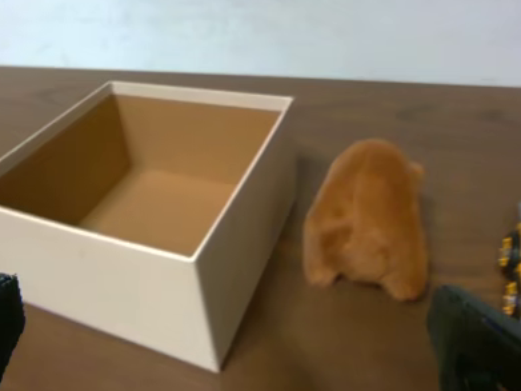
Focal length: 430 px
What's the brown plush toy at [363, 238]'s width (inches)?
2.9 inches.

